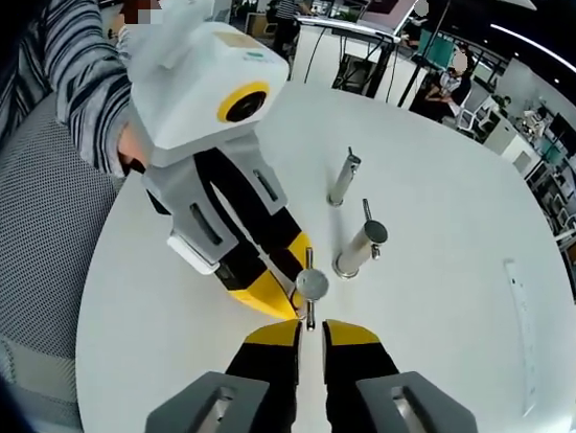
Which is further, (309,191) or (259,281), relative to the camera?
(309,191)

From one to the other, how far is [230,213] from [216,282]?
7.2 cm

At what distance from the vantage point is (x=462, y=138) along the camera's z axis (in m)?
0.490

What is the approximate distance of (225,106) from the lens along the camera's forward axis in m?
0.086

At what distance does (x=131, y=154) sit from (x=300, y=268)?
137 mm

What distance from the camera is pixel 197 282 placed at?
0.173 m

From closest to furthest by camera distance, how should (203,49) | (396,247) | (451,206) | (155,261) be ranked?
(203,49) < (155,261) < (396,247) < (451,206)

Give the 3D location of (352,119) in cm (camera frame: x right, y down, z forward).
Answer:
(12.0, -18.3, 37.7)

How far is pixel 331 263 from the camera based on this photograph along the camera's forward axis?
0.664 ft

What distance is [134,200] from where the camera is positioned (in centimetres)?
21.1

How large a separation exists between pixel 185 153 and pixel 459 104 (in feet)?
8.266

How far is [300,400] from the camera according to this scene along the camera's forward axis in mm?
127

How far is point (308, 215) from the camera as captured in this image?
230 mm

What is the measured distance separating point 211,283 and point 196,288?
0.015 metres

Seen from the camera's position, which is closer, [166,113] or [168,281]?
[166,113]

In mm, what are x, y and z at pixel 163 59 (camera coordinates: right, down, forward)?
(-55, -69, 67)

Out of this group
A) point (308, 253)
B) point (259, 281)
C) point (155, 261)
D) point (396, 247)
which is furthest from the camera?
point (396, 247)

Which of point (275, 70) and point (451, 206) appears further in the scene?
point (451, 206)

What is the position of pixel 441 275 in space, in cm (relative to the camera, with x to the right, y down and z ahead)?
(17.9, 6.8, 20.7)

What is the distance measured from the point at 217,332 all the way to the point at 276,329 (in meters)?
0.086

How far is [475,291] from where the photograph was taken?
198 millimetres

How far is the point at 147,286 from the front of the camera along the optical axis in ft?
0.532
